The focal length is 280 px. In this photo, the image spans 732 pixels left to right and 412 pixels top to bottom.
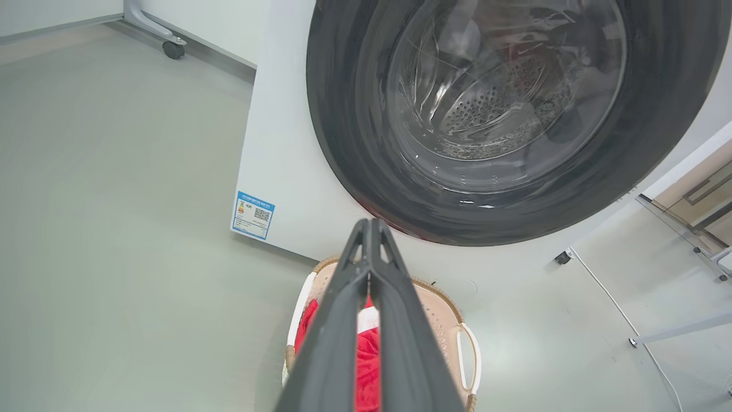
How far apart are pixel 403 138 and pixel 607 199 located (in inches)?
12.57

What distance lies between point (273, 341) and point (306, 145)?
1.121 ft

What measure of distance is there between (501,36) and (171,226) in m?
0.634

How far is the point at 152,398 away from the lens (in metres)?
0.358

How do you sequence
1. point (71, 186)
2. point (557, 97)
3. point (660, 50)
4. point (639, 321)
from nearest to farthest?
point (660, 50), point (557, 97), point (71, 186), point (639, 321)

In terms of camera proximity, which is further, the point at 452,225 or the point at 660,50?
the point at 452,225

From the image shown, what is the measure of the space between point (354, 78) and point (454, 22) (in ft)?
0.444

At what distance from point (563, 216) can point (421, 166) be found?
24.2 cm

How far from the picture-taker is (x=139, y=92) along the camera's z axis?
2.400 feet

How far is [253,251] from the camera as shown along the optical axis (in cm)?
58.3

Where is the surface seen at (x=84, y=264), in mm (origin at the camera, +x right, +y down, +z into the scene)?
(-455, 76, 421)

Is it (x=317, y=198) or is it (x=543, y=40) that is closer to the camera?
(x=543, y=40)

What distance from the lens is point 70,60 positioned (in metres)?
0.670

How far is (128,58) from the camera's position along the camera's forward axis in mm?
805

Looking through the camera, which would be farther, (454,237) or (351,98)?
(454,237)

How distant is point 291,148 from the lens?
16.38 inches

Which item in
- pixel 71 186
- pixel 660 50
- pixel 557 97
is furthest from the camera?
pixel 71 186

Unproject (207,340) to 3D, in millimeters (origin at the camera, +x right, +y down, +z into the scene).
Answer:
(-258, 198, 438)

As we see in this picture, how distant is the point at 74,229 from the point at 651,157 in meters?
0.894

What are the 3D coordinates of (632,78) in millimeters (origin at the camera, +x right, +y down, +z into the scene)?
(322, -170, 320)

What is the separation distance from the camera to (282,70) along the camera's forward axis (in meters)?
0.345

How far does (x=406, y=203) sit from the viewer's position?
0.438 m

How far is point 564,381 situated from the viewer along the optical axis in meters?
0.744
